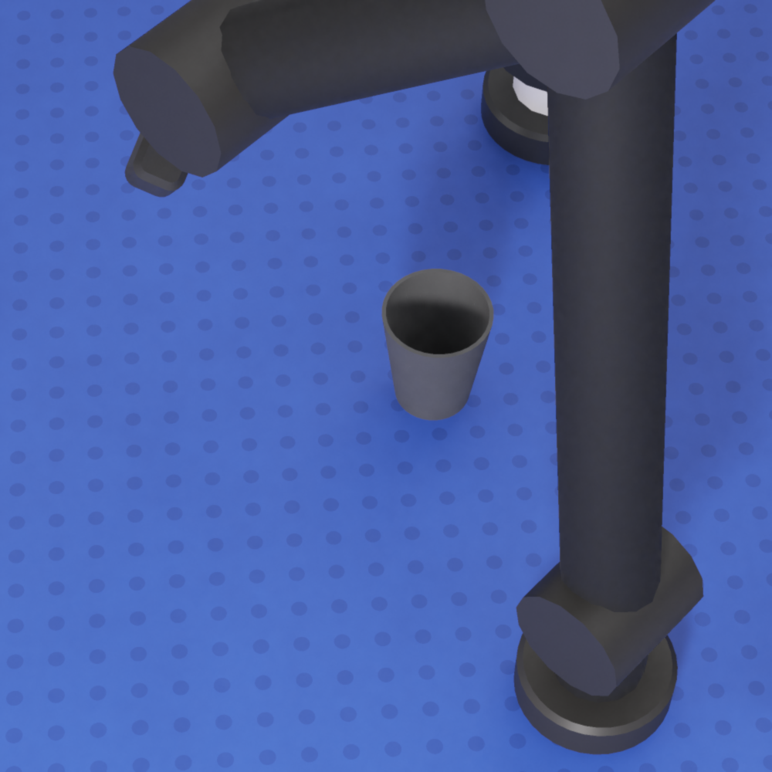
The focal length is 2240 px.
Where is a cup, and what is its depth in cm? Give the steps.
Position in the image: (435, 327)
Edge pixels: (429, 268), (454, 414)
Size in the image = √((454 − 429)² + (414 − 268)²) = 148 px
Physical size ≈ 11.1 cm
Distance = focal length × physical size ÷ size in the image = 2240 × 11.1 ÷ 148 = 168.0 cm
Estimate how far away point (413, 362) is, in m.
1.576
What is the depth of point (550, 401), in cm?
165.8
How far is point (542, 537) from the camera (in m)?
1.589
